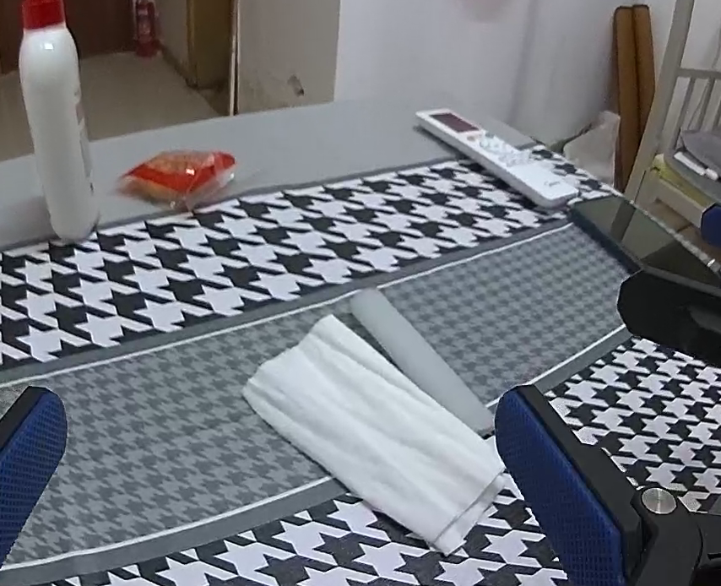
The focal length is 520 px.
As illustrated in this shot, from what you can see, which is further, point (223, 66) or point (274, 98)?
point (223, 66)

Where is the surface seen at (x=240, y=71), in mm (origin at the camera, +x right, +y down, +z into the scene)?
(-488, -927, 1995)

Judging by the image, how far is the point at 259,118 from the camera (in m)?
0.51

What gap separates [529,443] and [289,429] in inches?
5.90

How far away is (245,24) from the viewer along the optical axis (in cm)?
181.6

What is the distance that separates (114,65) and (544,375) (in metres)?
3.52

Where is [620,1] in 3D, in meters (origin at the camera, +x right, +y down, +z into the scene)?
(1.176, -1.184, 1.774)

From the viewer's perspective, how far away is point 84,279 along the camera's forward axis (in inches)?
11.54

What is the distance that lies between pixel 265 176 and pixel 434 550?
1.040 feet

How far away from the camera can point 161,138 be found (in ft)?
1.50

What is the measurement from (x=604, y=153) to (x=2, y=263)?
2.19m

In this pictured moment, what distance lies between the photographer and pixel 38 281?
0.28 metres

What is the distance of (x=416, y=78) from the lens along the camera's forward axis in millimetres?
1504

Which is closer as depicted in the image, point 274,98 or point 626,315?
point 626,315

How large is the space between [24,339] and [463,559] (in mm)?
253

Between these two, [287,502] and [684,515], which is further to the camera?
[287,502]

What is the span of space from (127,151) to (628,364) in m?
0.44

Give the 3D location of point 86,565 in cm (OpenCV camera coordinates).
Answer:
(-10.3, 11.3, 16.7)

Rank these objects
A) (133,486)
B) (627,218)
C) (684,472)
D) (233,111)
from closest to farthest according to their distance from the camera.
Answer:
(133,486)
(684,472)
(627,218)
(233,111)

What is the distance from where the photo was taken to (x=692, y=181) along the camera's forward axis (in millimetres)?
1236

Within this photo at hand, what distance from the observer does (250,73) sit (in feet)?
6.23

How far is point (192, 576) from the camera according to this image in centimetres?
17.5

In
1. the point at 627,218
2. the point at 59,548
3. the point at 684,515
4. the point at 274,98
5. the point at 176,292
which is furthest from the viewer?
the point at 274,98
